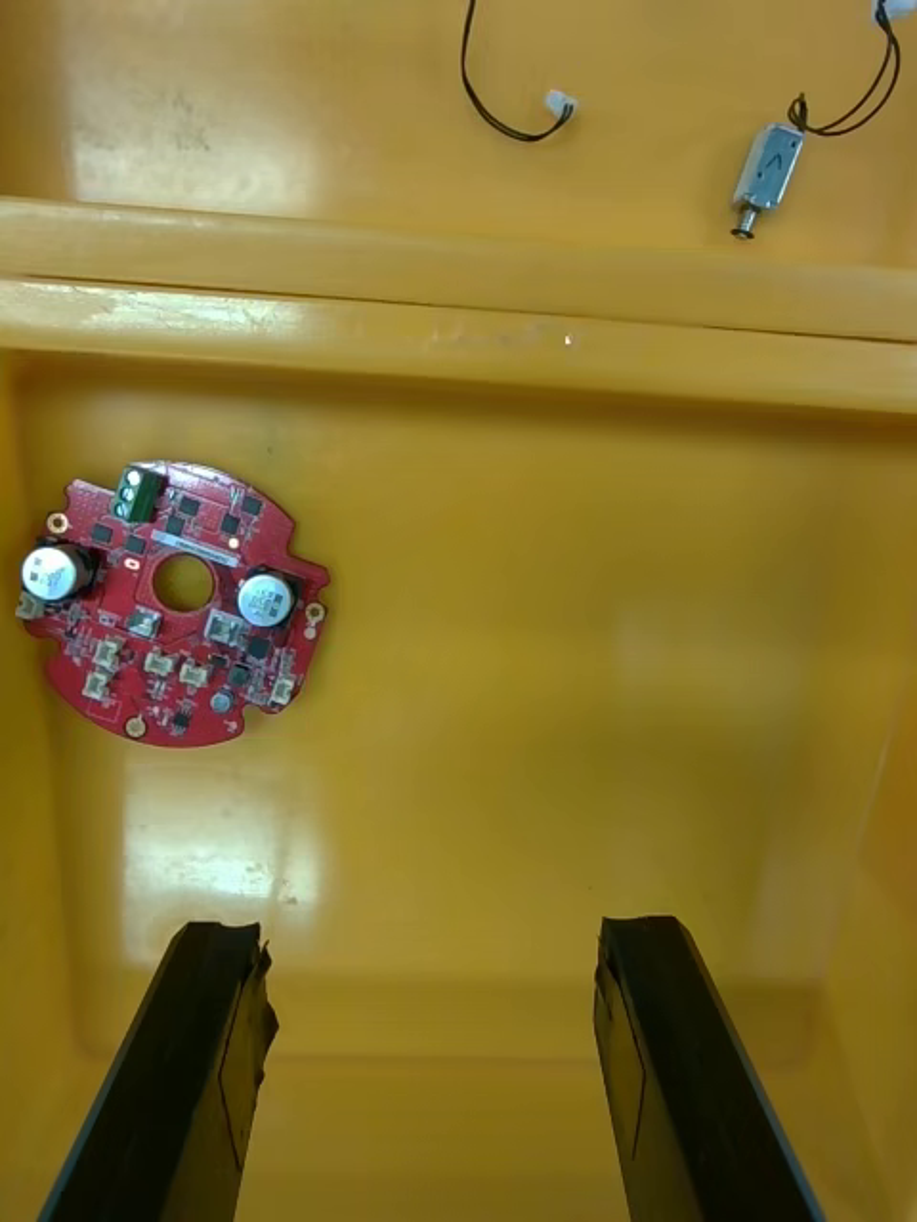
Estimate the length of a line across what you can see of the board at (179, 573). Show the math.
Real span ≈ 9.0 cm
Endpoints: (126, 735), (214, 471)
Span in the image = √((214 − 126)² + (735 − 471)²) = 278 px
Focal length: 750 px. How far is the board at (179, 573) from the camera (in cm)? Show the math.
Depth = focal length × real span / span in the image = 750 × 9.0 / 278 = 24.3 cm
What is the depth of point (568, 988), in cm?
29.9
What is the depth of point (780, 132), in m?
0.206
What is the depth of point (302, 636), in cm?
24.5
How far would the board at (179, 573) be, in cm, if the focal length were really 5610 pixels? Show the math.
Depth = focal length × real span / span in the image = 5610 × 9.0 / 278 = 181.6 cm
